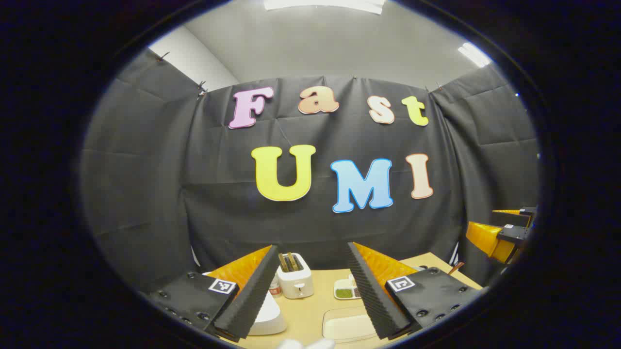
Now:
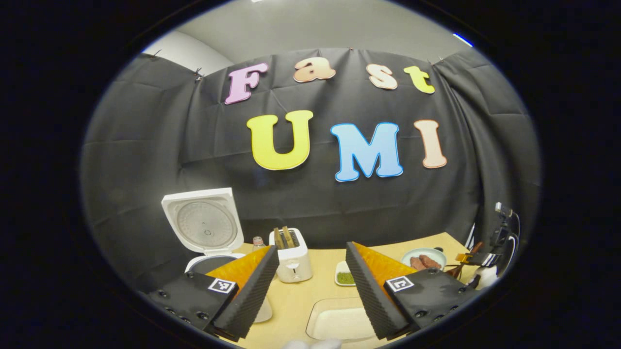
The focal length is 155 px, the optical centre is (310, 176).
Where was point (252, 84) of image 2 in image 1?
[257, 110]
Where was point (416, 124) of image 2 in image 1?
[408, 158]
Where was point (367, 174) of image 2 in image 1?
[361, 206]
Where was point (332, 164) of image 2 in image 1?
[330, 196]
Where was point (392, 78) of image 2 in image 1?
[390, 111]
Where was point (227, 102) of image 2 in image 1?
[231, 126]
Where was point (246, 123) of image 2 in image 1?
[251, 153]
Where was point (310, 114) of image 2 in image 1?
[313, 150]
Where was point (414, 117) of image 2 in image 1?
[406, 151]
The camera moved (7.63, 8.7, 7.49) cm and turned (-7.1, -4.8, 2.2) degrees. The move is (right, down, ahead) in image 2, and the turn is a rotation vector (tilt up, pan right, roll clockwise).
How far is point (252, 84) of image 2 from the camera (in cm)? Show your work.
Match in image 1: (257, 110)
Lens distortion: too large to triangulate
Depth ≈ 79.4 cm
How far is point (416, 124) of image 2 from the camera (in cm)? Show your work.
Match in image 1: (408, 158)
Lens distortion: too large to triangulate
Depth ≈ 69.8 cm
